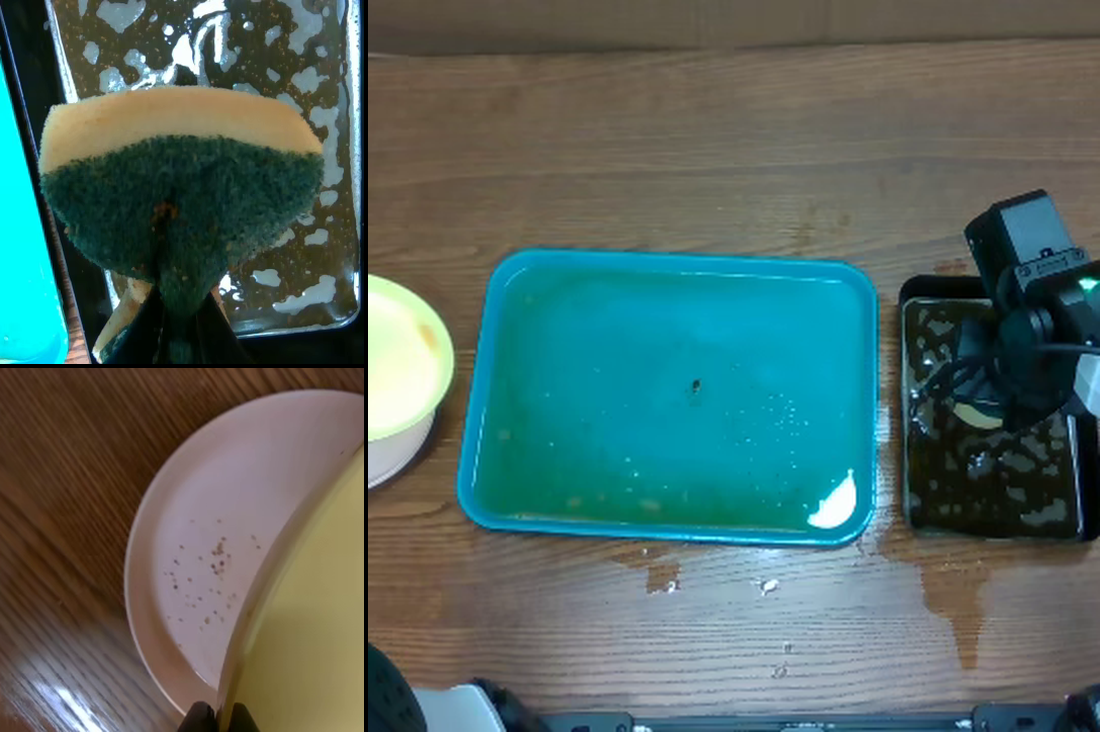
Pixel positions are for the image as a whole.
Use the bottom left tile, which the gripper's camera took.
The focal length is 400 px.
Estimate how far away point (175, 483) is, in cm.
21.2
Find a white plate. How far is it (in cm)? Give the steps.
Location: (206, 569)
Endpoints: (143, 663), (304, 390)
Size in pixels = √((304 − 143)² + (663 − 390)²) = 317 px
Physical size ≈ 16.7 cm
Depth = focal length × physical size / size in pixels = 400 × 16.7 / 317 = 21.1 cm
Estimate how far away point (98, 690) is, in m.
0.235
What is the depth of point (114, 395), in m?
0.219
